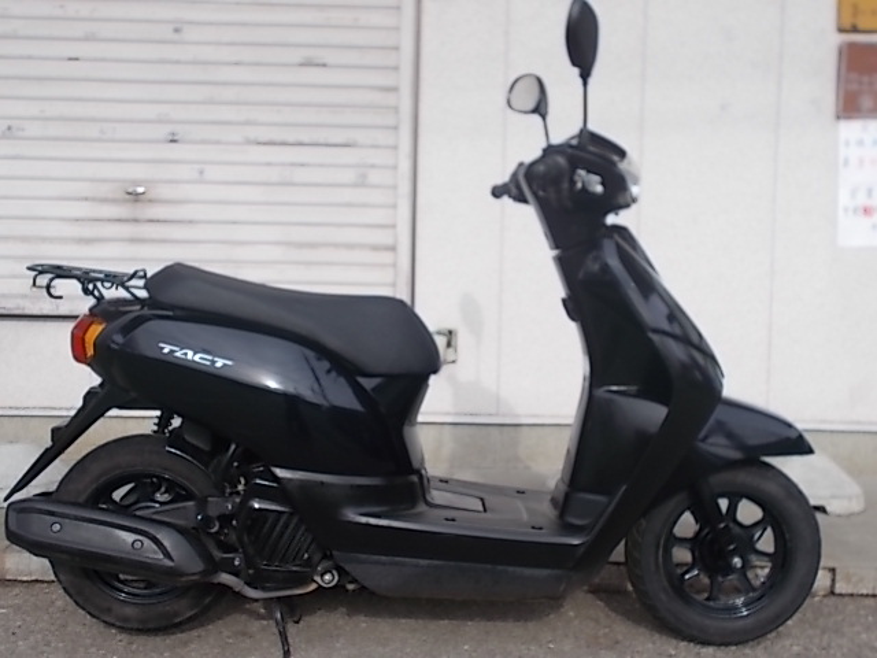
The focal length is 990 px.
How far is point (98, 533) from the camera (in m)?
1.823
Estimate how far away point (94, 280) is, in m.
1.922
